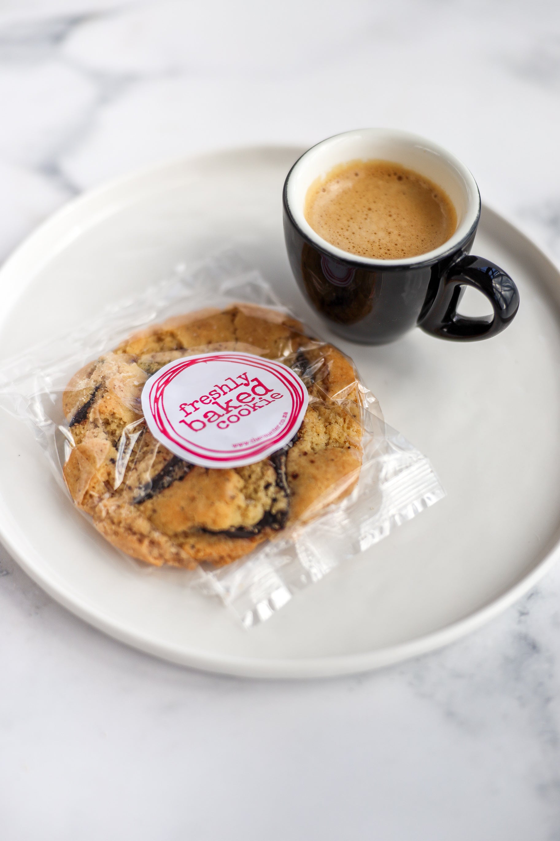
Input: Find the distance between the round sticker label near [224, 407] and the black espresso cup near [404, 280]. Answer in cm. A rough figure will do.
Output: 7cm.
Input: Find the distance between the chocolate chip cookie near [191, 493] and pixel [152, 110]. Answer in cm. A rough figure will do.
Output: 23cm.
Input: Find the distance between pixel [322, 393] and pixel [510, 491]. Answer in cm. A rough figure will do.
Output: 7cm.
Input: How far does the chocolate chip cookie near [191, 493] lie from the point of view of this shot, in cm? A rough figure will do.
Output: 27cm.
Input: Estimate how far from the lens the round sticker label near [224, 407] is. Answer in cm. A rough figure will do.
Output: 28cm.
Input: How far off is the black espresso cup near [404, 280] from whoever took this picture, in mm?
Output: 282mm.
